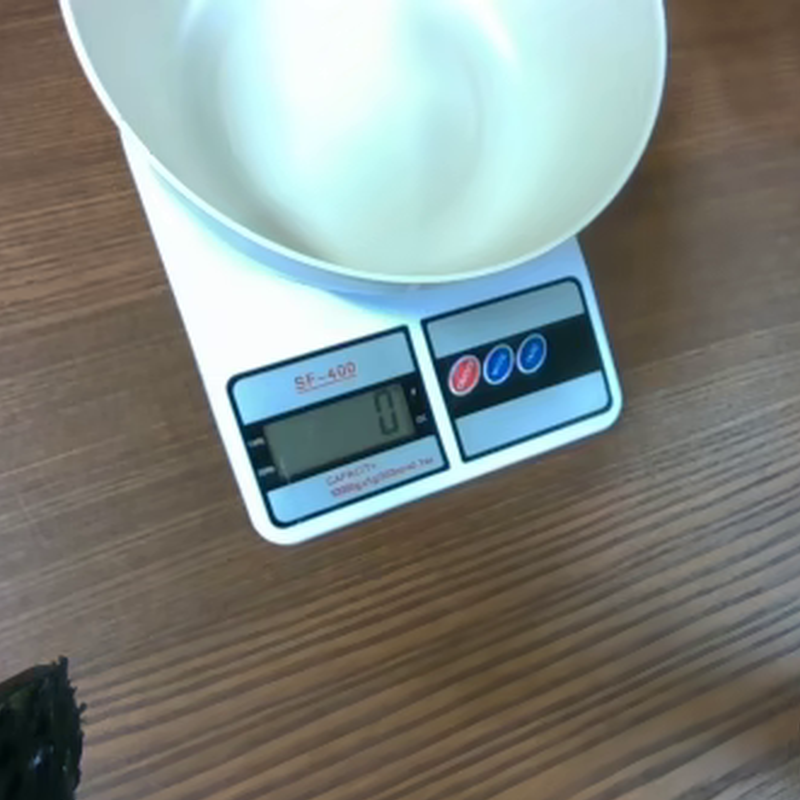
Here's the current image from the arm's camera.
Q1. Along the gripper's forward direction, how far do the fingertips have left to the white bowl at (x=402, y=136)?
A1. about 0.227 m

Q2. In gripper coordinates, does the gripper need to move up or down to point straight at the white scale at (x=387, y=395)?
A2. down

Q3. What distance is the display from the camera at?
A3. about 0.281 m

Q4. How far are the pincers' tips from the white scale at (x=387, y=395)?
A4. about 0.199 m

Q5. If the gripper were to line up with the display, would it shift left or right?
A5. left

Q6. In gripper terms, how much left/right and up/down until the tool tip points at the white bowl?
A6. left 0.021 m; up 0.045 m

